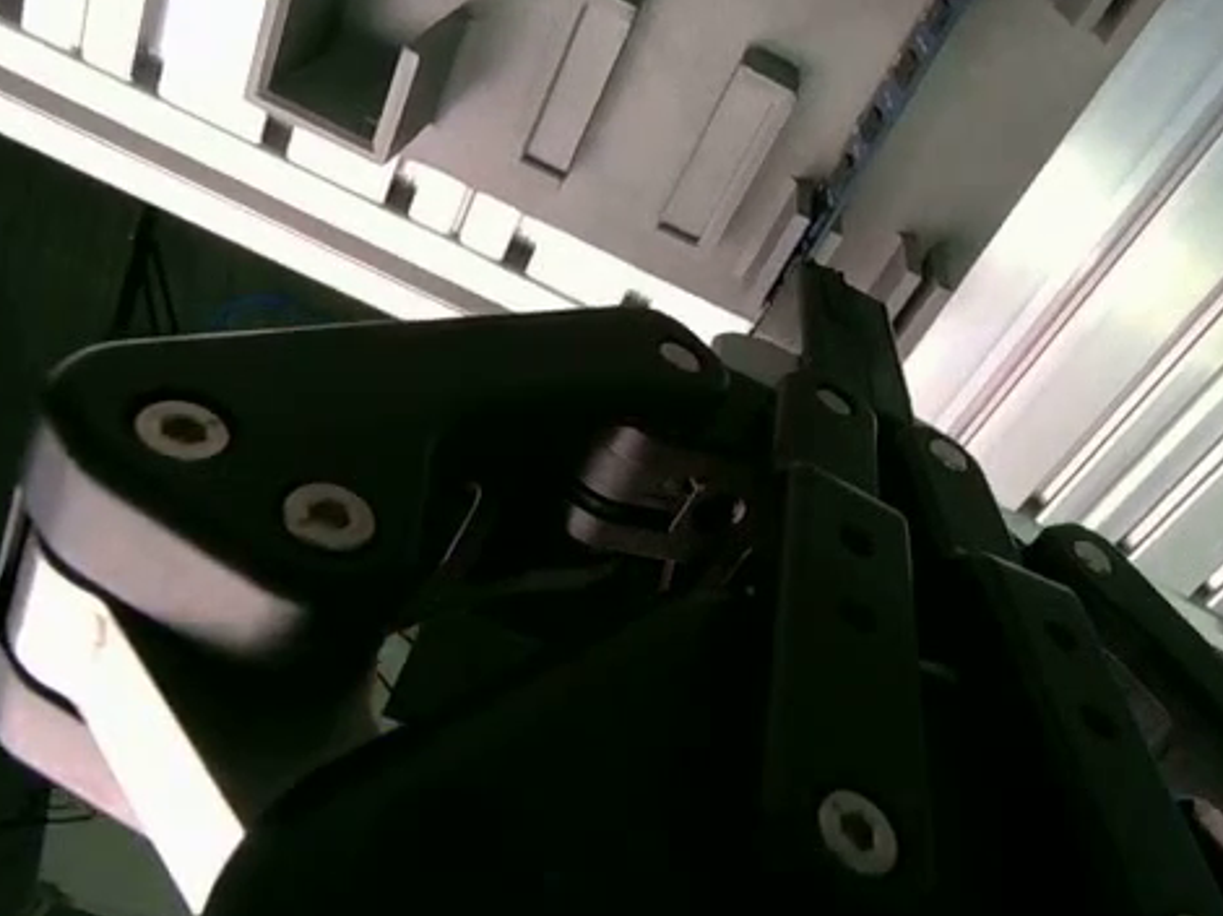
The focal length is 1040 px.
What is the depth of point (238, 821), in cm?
6.6
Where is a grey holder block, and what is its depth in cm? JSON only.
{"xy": [326, 76], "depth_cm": 27.7}
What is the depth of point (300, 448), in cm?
8.0
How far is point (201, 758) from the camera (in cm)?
6.8
